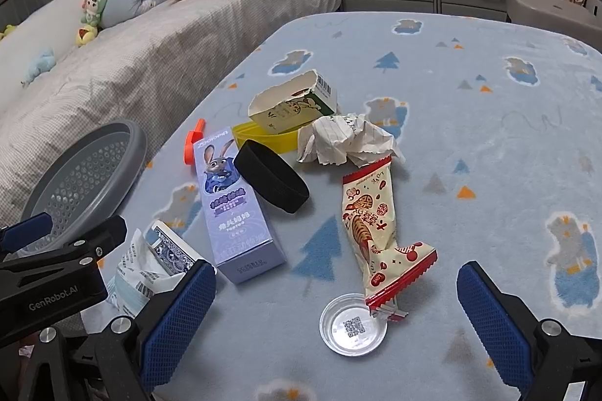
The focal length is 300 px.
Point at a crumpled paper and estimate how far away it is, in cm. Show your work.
Position in the image: (346, 140)
Endpoints: (298, 136), (394, 143)
Apparent size = sqrt((394 - 298)**2 + (143 - 136)**2) = 96 px
Actual size ~ 8.1 cm
Depth = focal length * actual size / apparent size = 300 * 8.1 / 96 = 25.3 cm
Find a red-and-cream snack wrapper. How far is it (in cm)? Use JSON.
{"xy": [375, 232], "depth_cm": 19.1}
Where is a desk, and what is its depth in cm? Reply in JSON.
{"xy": [508, 154], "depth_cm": 25.3}
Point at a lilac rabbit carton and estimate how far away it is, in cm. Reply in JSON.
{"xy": [234, 209], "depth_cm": 21.0}
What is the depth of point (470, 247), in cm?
19.8
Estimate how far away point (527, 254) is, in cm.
18.5
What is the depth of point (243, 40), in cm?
79.2
